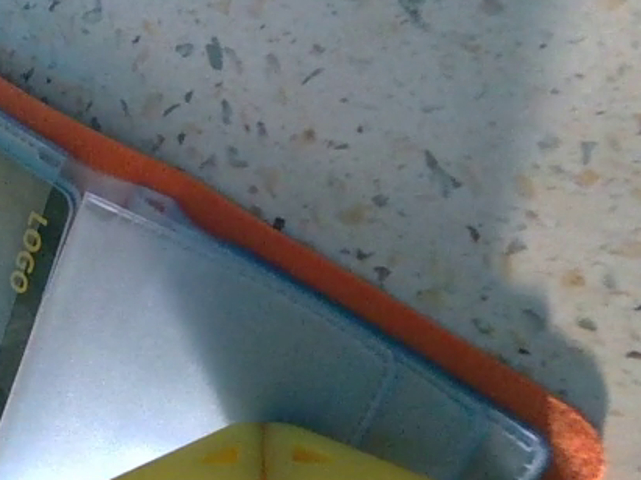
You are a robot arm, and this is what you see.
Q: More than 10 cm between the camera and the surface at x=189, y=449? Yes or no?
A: no
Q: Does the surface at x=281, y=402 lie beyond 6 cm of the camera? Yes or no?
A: yes
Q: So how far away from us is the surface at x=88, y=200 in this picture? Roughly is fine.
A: 10 cm
